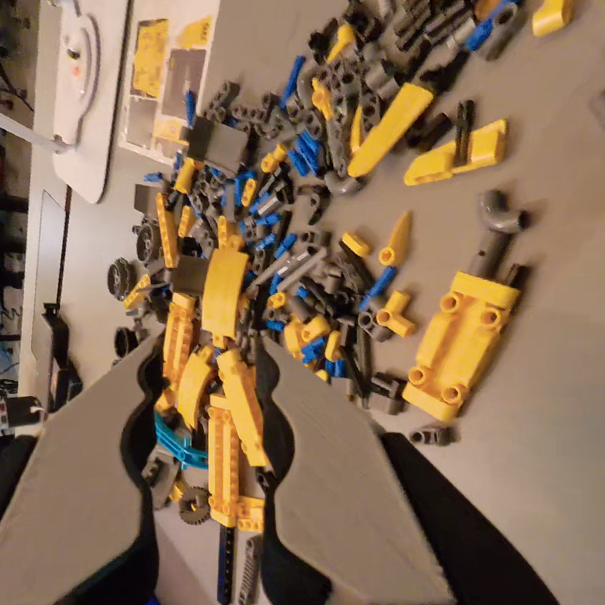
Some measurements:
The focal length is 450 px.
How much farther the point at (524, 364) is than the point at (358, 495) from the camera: 0.104 m.
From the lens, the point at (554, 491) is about 0.172 m away.
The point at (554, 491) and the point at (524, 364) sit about 0.047 m from each other.
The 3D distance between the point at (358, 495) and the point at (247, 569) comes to 0.243 m.
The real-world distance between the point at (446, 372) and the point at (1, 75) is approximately 3.966 m.
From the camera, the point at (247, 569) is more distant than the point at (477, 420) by 0.077 m.
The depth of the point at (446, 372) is 0.198 m.
